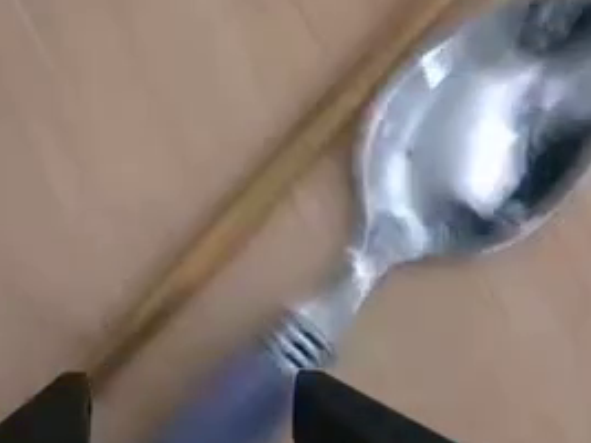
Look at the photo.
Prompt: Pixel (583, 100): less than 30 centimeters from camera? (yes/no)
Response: yes

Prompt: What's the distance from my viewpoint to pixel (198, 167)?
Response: 13.2 centimeters.

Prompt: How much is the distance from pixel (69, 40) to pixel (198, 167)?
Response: Around 3.4 centimeters, point to point.

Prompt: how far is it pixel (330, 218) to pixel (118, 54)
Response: I'd say 5.0 centimeters.

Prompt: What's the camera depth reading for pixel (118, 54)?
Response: About 13.3 centimeters.

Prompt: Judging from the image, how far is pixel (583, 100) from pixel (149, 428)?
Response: ~9.5 centimeters

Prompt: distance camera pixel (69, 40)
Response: I'd estimate 13.1 centimeters.

